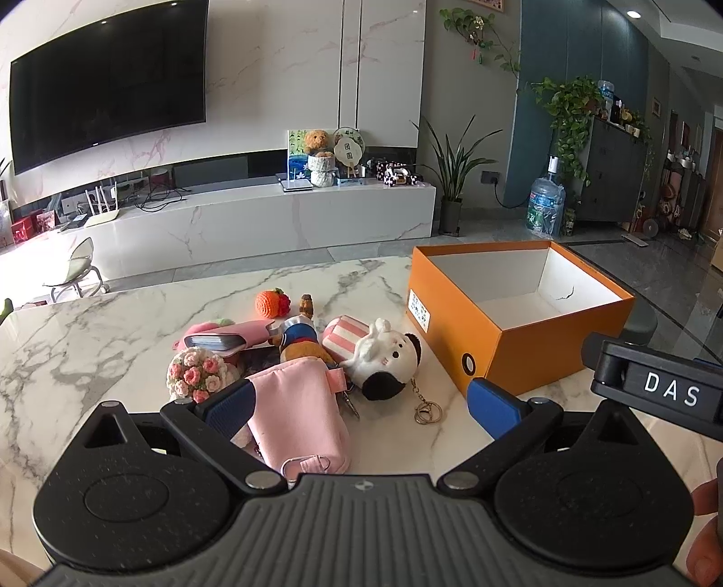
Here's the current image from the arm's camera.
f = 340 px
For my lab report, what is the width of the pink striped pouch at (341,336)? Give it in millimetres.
About 42 millimetres, judging by the image.

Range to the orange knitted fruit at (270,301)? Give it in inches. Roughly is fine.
I'd say 20 inches.

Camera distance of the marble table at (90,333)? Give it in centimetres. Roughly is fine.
Its depth is about 45 centimetres.

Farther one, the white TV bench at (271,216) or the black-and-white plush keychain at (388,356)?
The more distant is the white TV bench.

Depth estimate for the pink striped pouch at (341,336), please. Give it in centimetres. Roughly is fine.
Depth: 38 centimetres.

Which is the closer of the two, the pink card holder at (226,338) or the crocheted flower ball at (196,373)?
The crocheted flower ball, by the look of it.

